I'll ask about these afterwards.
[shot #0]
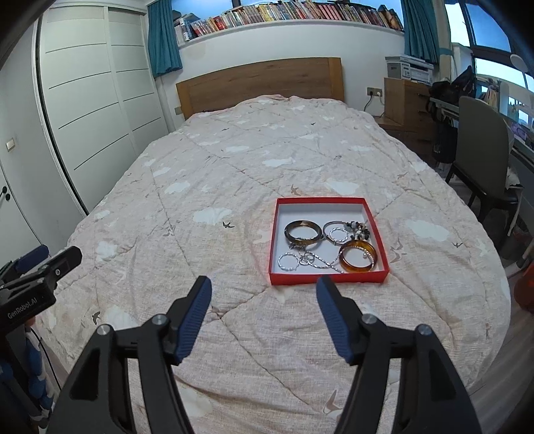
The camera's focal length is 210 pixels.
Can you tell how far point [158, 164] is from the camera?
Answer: 0.925 m
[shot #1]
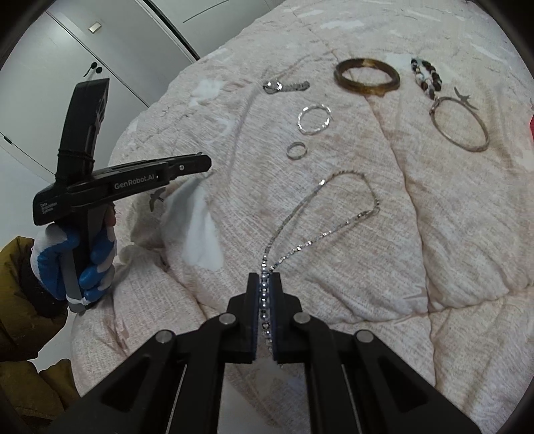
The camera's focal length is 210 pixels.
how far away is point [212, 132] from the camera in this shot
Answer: 0.248 m
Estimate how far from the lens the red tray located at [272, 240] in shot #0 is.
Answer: 0.381 m
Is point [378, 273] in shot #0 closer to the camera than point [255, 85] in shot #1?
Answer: No
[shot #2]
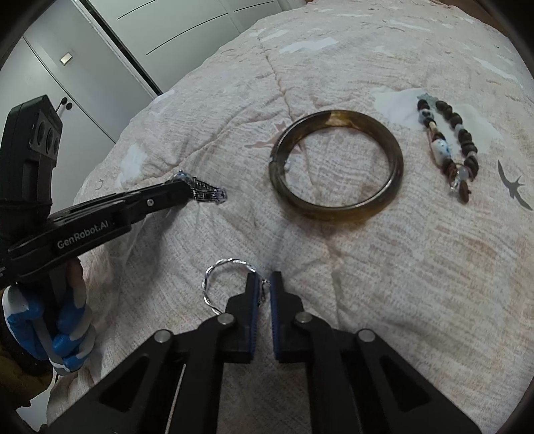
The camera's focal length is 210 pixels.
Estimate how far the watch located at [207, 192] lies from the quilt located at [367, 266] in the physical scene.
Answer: 0.112 m
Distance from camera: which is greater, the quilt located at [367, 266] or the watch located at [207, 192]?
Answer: The watch
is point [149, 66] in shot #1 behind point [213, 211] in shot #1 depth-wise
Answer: Yes
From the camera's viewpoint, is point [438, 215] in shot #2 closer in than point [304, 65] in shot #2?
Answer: Yes
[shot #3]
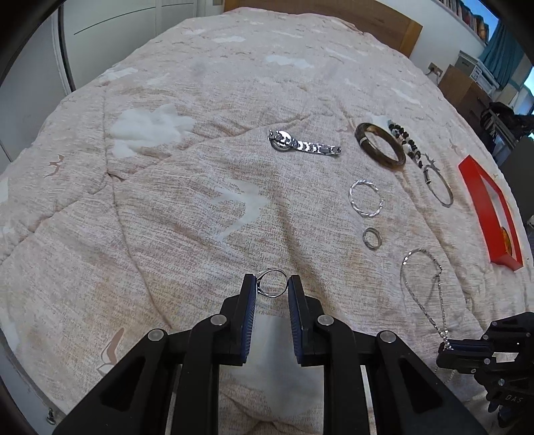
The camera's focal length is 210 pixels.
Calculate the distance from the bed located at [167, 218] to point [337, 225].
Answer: 0.136 m
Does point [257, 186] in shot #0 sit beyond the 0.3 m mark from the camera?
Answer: Yes
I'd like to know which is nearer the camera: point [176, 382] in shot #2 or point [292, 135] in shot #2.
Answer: Point [176, 382] in shot #2
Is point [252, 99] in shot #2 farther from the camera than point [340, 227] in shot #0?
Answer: No
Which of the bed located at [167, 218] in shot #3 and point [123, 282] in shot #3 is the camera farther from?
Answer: The bed located at [167, 218] in shot #3
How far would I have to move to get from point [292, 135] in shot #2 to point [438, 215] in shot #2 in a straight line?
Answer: 0.095 m
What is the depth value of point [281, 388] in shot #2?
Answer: 0.071 m
